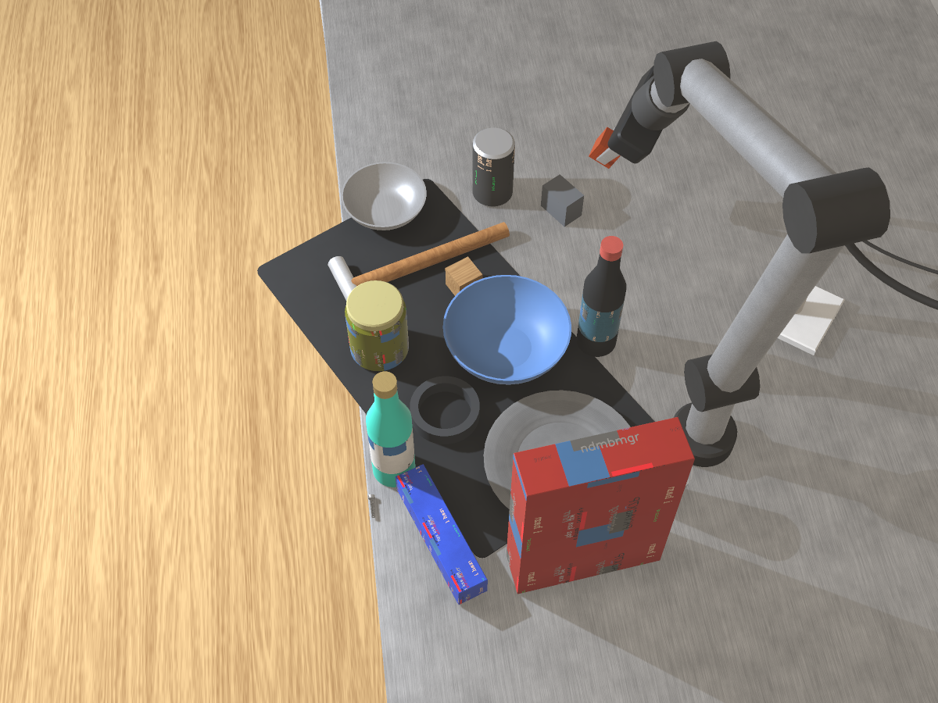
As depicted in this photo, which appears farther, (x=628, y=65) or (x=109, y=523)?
(x=109, y=523)

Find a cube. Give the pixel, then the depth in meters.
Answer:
(461, 275), 1.794 meters

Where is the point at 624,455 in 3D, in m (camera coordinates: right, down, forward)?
(0.177, 0.119, 1.345)

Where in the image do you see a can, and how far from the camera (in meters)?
[493, 166], 1.838 meters

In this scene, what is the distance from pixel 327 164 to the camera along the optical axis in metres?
3.087

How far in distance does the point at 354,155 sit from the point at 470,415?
557 mm

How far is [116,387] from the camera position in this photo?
2.712m

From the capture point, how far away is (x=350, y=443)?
2633 millimetres

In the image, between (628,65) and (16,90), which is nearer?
(628,65)

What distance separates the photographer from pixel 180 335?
109.87 inches

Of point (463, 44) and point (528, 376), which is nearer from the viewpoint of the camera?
point (528, 376)

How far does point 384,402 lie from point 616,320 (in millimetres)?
399

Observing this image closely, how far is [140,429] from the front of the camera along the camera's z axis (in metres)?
2.652

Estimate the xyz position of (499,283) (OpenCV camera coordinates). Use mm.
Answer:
(46, -103, 1778)

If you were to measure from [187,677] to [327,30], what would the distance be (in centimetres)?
128.3

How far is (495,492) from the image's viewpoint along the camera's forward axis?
1622 millimetres

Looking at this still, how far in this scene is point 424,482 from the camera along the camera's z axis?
1.604 meters

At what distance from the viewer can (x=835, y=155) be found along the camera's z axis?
1.988 meters

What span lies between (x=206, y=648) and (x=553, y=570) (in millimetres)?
1110
